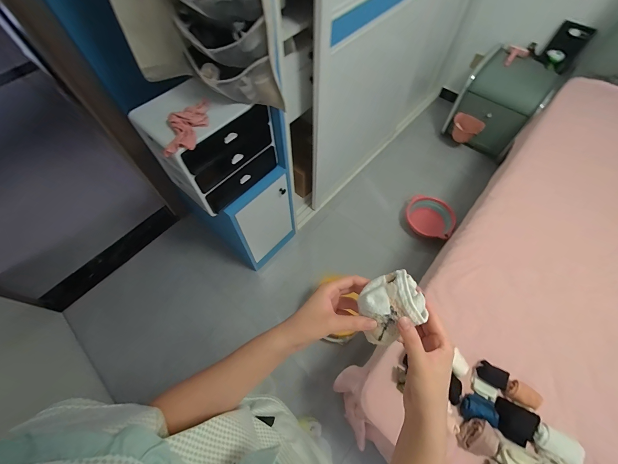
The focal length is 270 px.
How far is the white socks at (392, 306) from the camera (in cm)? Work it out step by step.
Edge pixels: (364, 332), (424, 295)
True span ≈ 8.3 cm
Span in the image = √((424 − 364)² + (332 − 295)²) = 70 px
Distance from the camera = focal length × true span / span in the image = 270 × 8.3 / 70 = 32.0 cm
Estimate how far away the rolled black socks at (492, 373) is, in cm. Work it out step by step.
Edge pixels: (475, 366), (507, 383)
True span ≈ 10.2 cm
Span in the image = √((507 − 475)² + (383 − 366)²) = 36 px
Distance from the camera = focal length × true span / span in the image = 270 × 10.2 / 36 = 76.5 cm
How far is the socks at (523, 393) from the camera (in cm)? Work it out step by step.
Edge pixels: (507, 386), (542, 403)
True span ≈ 10.5 cm
Span in the image = √((542 − 507)² + (403 − 386)²) = 39 px
Distance from the camera = focal length × true span / span in the image = 270 × 10.5 / 39 = 72.7 cm
